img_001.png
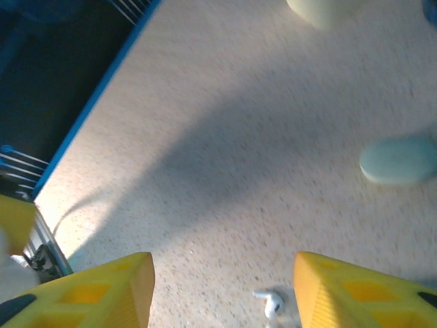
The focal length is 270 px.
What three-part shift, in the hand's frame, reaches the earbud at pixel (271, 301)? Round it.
right 0.05 m, down 0.16 m and forward 0.11 m
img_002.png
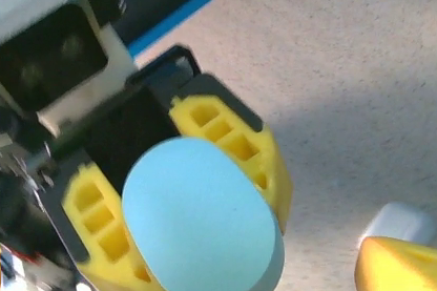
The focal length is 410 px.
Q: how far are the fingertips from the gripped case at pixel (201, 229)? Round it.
0.03 m
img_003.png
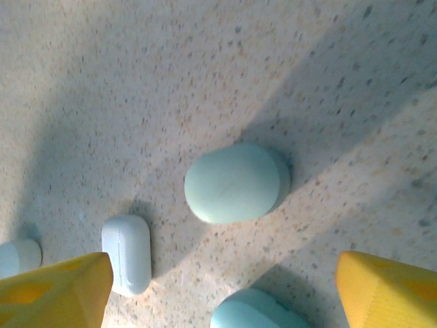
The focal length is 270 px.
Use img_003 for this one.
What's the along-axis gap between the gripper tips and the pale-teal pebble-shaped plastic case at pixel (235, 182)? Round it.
0.05 m
